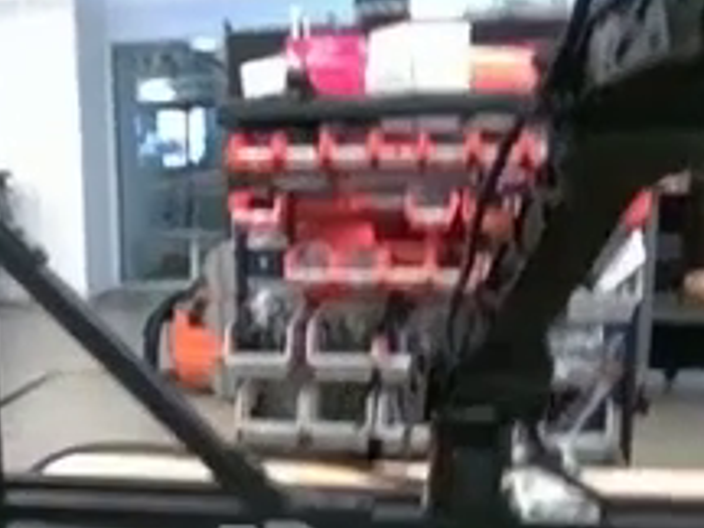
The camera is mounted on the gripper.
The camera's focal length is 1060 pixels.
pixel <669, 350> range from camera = 3.9 m
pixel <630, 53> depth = 0.4 m
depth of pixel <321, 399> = 2.3 m
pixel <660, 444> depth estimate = 3.4 m
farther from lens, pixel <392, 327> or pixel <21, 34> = pixel <21, 34>
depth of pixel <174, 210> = 5.0 m
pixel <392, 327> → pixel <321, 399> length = 0.2 m
